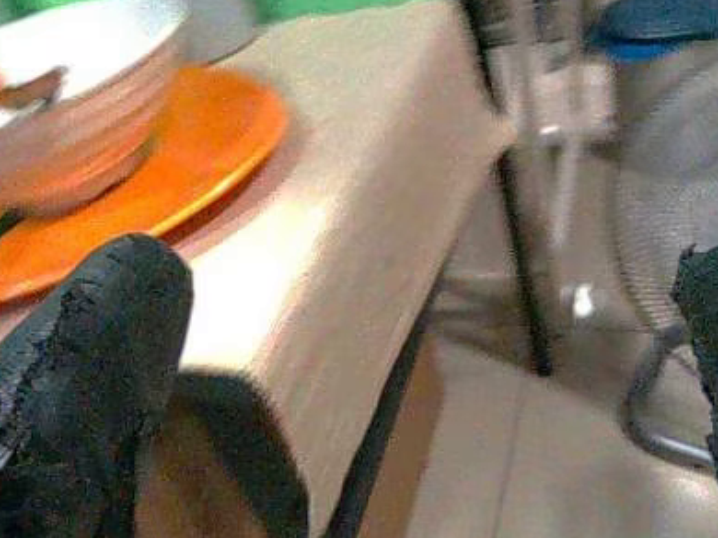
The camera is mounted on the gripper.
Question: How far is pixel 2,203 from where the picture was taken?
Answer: around 333 millimetres

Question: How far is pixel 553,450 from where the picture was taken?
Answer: around 948 millimetres

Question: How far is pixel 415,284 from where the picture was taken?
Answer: around 399 millimetres

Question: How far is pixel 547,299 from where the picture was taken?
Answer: around 970 millimetres

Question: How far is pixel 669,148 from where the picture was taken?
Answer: around 756 millimetres

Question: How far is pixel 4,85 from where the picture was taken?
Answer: around 401 millimetres

